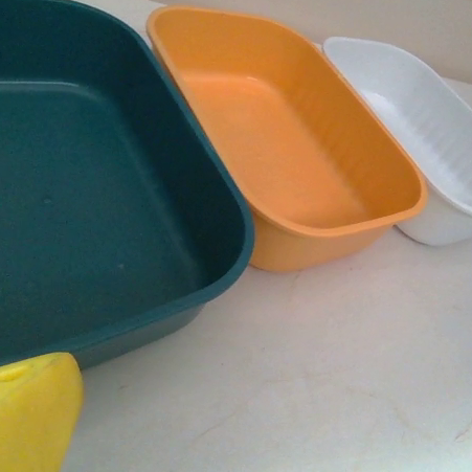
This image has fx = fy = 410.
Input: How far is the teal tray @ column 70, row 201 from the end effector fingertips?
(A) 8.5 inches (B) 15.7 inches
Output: A
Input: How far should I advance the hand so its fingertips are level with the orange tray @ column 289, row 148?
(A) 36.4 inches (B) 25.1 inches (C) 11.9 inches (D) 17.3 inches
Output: C
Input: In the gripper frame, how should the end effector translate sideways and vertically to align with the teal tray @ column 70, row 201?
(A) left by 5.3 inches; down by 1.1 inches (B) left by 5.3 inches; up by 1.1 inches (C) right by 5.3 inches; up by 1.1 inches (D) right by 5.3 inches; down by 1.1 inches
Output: A
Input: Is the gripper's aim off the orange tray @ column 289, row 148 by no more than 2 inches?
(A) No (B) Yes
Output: B
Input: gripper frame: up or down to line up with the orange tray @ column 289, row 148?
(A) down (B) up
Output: A
